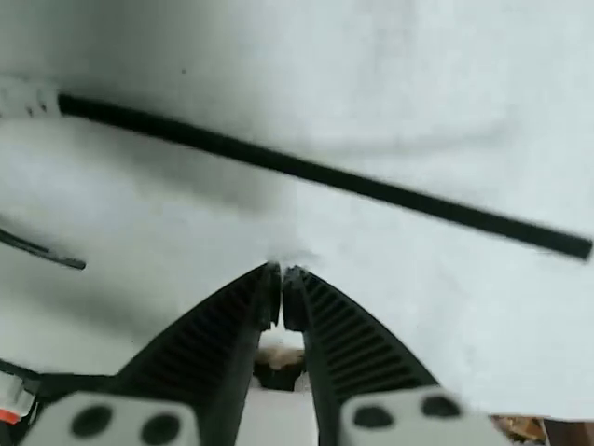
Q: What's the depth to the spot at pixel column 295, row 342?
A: 20.8 centimeters
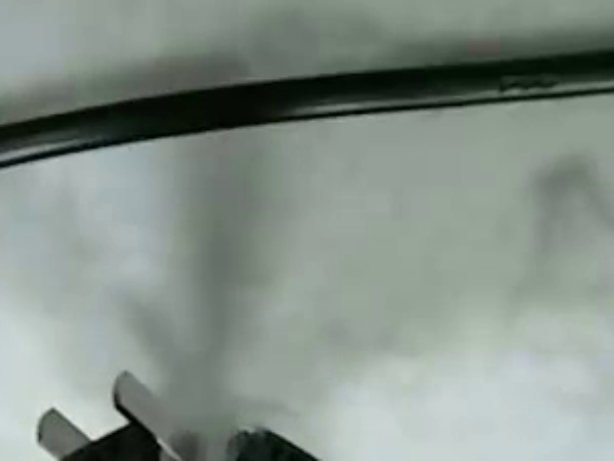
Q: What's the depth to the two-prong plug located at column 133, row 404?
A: 12.8 centimeters
